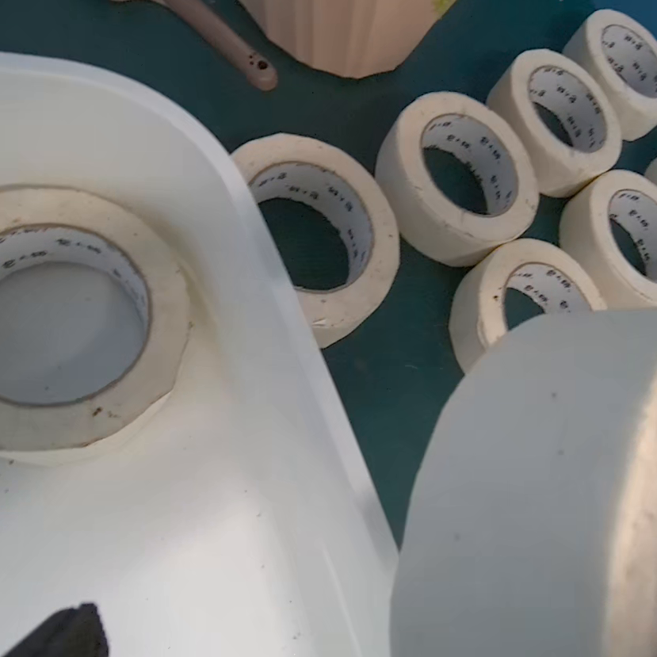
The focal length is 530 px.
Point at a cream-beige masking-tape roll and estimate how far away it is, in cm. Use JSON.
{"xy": [544, 87], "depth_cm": 43.6}
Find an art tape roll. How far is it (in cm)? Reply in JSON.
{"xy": [17, 229], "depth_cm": 22.9}
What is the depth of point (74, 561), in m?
0.231
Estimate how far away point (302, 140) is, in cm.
30.9
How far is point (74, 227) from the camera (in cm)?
24.5
